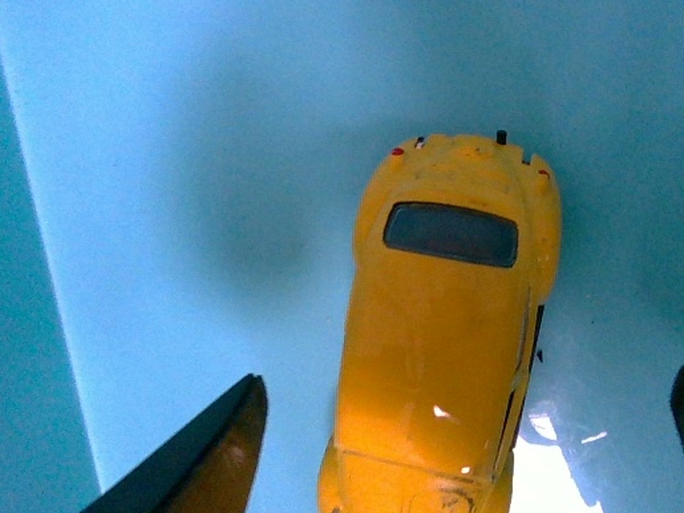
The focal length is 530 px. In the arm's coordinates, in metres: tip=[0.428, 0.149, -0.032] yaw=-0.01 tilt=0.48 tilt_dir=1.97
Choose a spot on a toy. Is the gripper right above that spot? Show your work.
Toy: at (458, 219)
Spot straight below the gripper: (459, 378)
Offset right in the picture ≈ -0.001 m
Offset up in the picture ≈ 0.030 m
Picture right, in the arm's axes = (cos(yaw), sin(yaw)) = (cos(-0.01), sin(-0.01)) = (1.000, -0.010)
Picture up, in the arm's axes = (-sin(yaw), cos(yaw)) = (0.010, 1.000)
Move = offset right × picture right + offset up × picture up = -0.001 × (1.000, -0.010) + 0.030 × (0.010, 1.000) = (-0.001, 0.030) m
Goal = tip + move = (0.428, 0.149) + (-0.001, 0.030) = (0.427, 0.179) m
Length of the move = √((-0.001)² + 0.030²) = 0.030 m
Lined up (within 0.02 m)? 0.030 ≥ 0.02, so no
